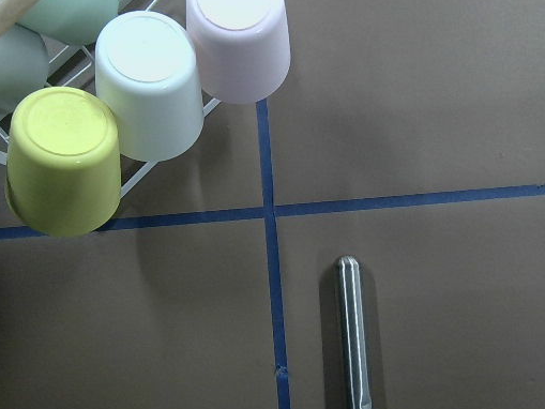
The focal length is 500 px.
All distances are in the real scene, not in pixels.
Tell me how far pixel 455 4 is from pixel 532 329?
292mm

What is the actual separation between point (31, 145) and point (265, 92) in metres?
0.16

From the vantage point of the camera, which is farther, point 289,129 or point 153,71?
point 289,129

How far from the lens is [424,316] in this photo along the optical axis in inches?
16.24

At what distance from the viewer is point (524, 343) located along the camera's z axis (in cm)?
40.6

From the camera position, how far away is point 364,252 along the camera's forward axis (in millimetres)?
422

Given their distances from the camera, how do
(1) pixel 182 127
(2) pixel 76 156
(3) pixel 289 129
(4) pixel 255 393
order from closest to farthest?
1. (2) pixel 76 156
2. (1) pixel 182 127
3. (4) pixel 255 393
4. (3) pixel 289 129

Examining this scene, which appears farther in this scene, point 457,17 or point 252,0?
point 457,17

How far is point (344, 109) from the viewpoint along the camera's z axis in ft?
1.44

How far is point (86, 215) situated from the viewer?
1.084ft

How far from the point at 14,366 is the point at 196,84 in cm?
29.1

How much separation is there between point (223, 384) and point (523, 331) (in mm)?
254

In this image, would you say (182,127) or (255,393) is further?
(255,393)

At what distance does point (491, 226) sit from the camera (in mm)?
420

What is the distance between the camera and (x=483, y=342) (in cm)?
40.8

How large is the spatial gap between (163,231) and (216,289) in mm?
68

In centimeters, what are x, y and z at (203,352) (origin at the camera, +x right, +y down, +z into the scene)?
(-5.7, 12.4, 41.7)

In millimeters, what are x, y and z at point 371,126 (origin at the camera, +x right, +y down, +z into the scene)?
(87, -68, 436)

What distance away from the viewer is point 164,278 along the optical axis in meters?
0.43

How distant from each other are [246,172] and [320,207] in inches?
2.79

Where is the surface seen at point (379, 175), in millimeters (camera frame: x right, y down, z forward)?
(93, -26, 430)

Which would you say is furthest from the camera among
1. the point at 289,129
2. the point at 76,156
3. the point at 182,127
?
the point at 289,129

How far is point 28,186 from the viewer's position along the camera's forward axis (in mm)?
302
